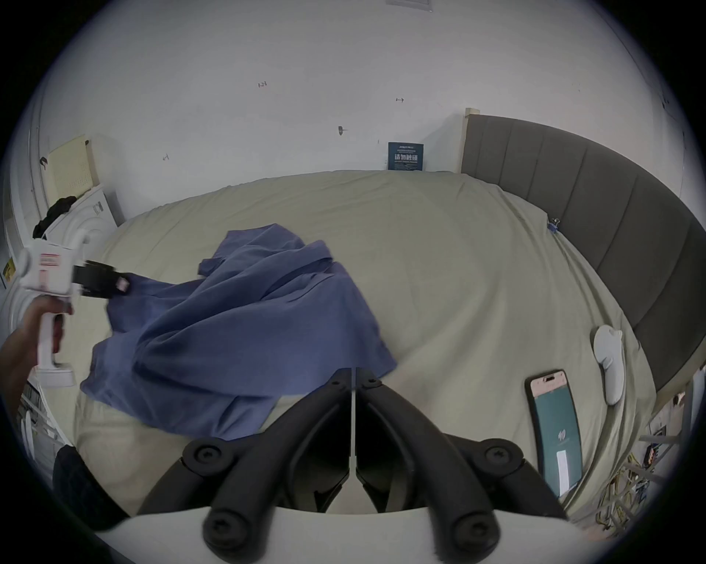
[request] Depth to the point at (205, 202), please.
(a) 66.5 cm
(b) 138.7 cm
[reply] a
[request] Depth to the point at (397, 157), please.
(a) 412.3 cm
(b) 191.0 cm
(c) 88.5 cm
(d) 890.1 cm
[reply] c
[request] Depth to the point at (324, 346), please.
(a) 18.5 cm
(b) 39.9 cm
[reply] a
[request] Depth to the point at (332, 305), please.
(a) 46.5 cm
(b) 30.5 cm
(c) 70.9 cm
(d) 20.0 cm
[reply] d
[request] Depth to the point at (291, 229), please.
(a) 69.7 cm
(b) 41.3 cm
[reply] b
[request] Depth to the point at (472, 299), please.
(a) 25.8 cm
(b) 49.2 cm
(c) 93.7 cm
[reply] a
